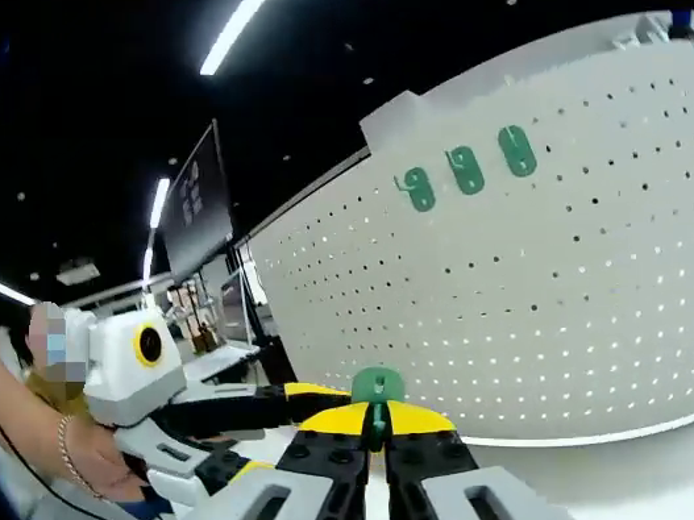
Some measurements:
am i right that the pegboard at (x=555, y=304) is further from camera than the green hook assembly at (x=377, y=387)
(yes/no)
Yes.
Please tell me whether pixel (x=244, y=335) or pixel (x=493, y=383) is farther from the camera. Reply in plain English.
Pixel (x=244, y=335) is further away.
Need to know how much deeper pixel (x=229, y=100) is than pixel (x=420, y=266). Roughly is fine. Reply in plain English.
76in behind.
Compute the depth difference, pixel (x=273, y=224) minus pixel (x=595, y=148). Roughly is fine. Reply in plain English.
Depth difference is 12in.
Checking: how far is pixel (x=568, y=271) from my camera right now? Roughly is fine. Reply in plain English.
It's 7in away.
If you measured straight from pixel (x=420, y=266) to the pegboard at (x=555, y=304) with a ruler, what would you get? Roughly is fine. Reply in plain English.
I get 6in.
